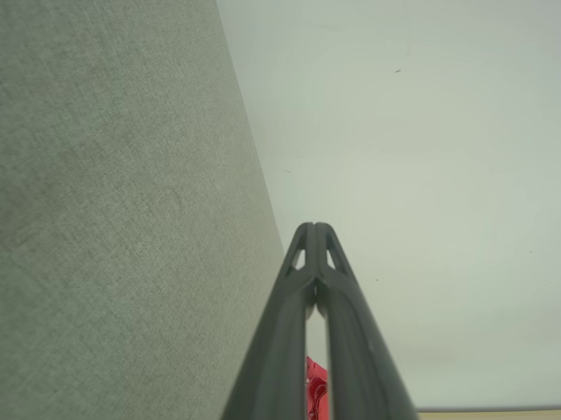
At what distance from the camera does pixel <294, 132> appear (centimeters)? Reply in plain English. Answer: 57.7 cm.
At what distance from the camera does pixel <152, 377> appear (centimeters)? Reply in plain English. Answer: 18.6 cm.
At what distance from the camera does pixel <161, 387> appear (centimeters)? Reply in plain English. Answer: 19.4 cm.
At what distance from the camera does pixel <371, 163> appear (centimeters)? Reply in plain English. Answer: 55.4 cm.
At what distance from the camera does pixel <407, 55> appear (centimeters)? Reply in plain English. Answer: 46.3 cm.
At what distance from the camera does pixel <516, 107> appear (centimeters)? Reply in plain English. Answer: 45.0 cm.
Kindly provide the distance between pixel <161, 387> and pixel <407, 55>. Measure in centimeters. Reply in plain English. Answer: Estimated: 54.2 cm.
